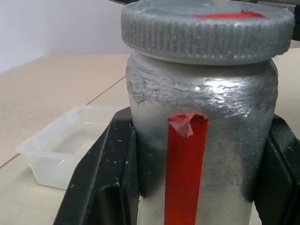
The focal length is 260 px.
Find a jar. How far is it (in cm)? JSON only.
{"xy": [202, 136], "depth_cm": 6.2}
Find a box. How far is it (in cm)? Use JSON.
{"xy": [70, 143], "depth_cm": 31.6}
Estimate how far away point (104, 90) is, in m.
0.498
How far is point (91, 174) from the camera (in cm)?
6.2
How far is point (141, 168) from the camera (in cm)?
7.7
